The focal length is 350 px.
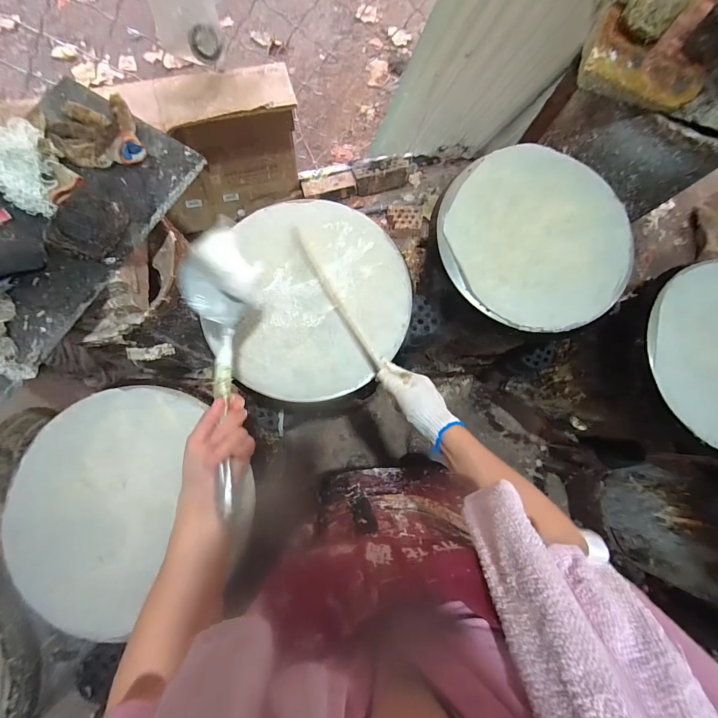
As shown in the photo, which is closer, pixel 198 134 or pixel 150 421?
pixel 150 421

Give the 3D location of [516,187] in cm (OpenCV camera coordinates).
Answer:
(31.8, -34.6, 71.1)

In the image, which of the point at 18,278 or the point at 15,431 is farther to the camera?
the point at 15,431

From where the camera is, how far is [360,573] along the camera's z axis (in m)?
0.32

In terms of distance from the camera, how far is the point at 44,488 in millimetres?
579

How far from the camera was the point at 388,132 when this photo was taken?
1.33 metres

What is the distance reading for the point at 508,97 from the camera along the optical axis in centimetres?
122.9

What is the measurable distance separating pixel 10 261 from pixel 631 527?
1.58m

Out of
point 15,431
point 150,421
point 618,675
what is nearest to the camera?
point 618,675

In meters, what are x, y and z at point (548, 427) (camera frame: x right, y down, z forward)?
(0.759, 0.274, 1.409)

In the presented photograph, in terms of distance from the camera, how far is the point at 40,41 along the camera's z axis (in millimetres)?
1770

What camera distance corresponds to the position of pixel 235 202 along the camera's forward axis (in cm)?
155.7

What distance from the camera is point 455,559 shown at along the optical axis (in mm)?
302

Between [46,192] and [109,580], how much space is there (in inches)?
27.61

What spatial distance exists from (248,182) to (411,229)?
72.5cm

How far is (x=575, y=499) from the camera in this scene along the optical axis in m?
1.39

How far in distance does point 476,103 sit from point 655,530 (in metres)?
1.43

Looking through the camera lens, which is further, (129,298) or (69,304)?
(129,298)

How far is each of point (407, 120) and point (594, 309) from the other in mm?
970

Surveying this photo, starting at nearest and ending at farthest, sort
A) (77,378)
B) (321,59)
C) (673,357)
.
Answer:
(673,357), (77,378), (321,59)

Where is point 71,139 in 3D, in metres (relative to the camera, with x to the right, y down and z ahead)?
(-0.565, -0.432, 0.692)

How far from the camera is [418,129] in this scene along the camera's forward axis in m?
1.27

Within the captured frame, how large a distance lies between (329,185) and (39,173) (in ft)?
3.61
